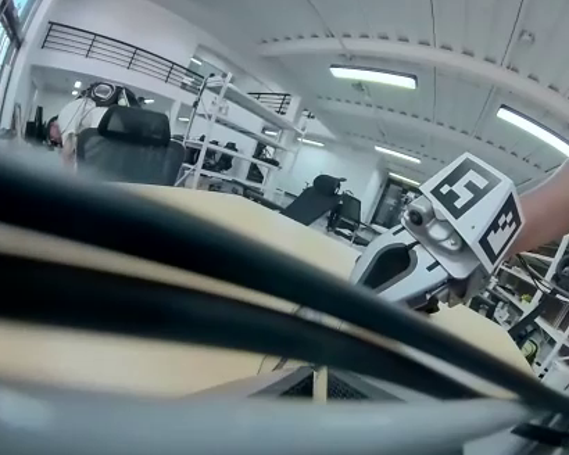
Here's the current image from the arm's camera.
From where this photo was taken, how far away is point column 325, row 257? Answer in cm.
~45.0 cm

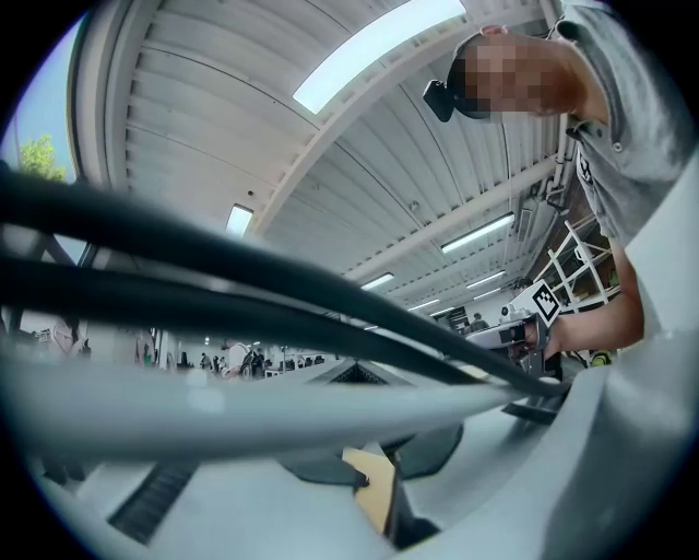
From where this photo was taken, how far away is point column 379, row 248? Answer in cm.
~279.3 cm

